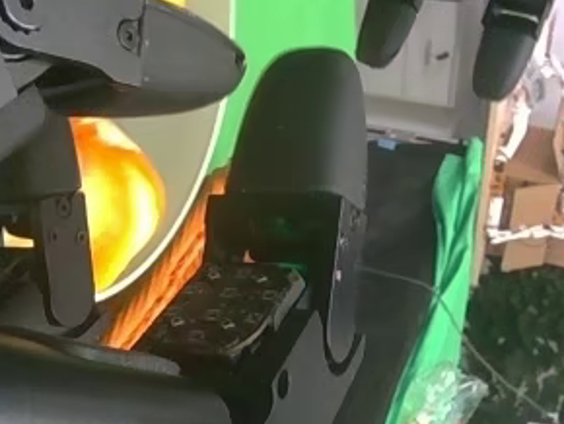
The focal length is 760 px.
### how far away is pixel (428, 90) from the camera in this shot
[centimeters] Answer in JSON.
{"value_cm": 228.6}

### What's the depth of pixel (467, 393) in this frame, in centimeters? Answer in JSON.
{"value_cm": 111.7}

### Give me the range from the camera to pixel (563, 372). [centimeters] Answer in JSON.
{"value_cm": 438.9}

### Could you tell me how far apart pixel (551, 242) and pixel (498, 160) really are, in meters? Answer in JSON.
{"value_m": 0.397}

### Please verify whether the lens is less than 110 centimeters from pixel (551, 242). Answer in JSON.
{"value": false}

